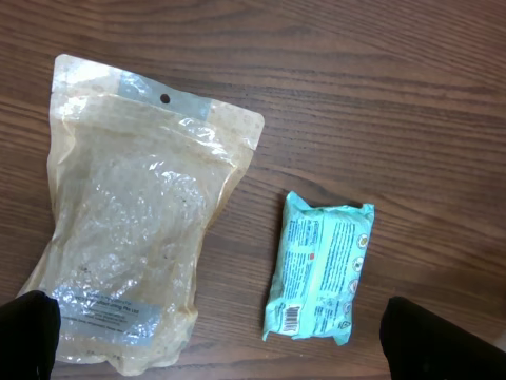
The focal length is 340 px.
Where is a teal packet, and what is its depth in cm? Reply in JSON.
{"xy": [326, 231], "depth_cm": 27.5}
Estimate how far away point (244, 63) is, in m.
0.284
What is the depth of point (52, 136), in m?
0.247
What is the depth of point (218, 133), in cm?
26.2
